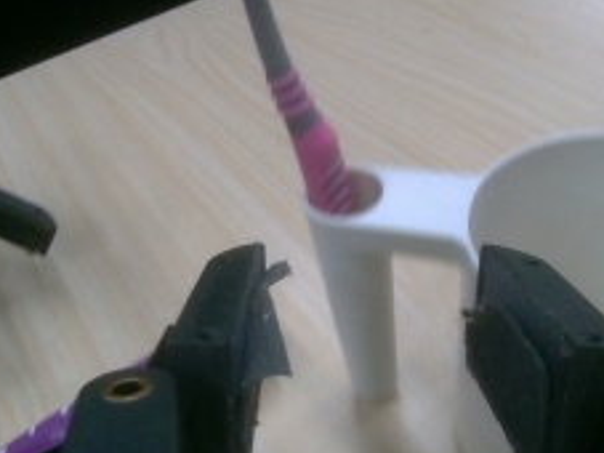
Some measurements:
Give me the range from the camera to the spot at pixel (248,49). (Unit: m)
0.418 m
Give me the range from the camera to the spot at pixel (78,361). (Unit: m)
0.250 m
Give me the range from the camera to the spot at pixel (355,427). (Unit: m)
0.210 m
